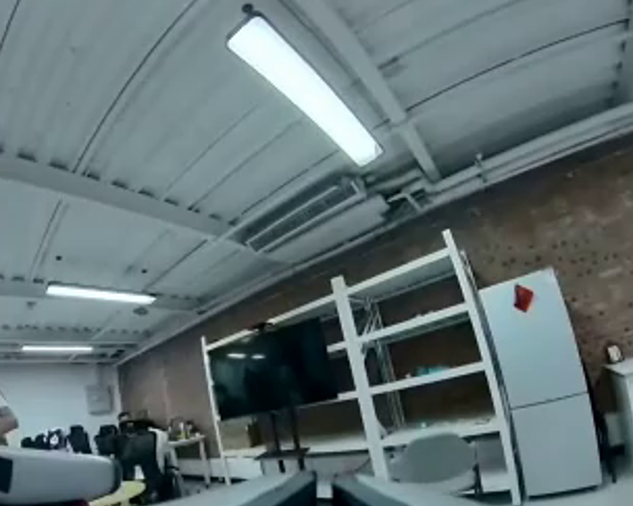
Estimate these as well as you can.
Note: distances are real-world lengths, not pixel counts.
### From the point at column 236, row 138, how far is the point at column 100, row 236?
About 1.62 m.

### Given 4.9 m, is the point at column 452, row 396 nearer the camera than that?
Yes.

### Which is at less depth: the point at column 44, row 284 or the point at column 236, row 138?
The point at column 236, row 138.

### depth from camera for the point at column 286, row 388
About 2.45 m.

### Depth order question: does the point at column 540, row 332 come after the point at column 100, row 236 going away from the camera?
No.

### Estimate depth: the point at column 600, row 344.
About 1.82 m.

